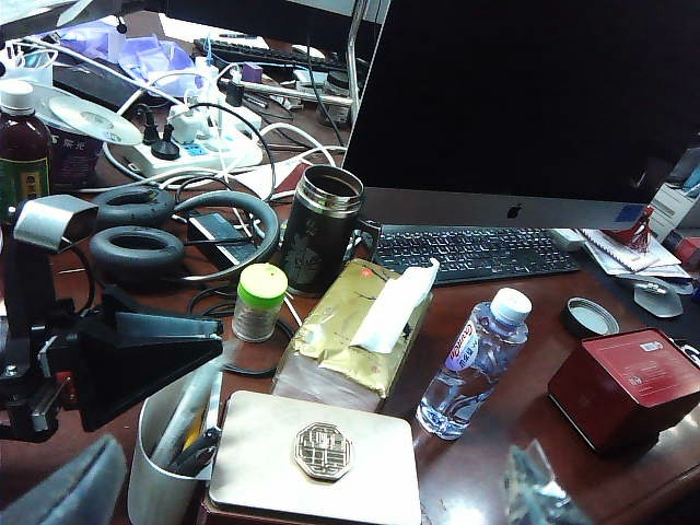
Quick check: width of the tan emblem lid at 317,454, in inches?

1.7 in

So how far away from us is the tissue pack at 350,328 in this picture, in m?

0.491 m

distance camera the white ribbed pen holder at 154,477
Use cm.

33.1 cm

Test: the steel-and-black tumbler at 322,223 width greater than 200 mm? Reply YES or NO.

NO

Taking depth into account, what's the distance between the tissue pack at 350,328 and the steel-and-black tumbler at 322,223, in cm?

15.3 cm

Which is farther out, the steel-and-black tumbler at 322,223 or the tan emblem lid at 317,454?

the steel-and-black tumbler

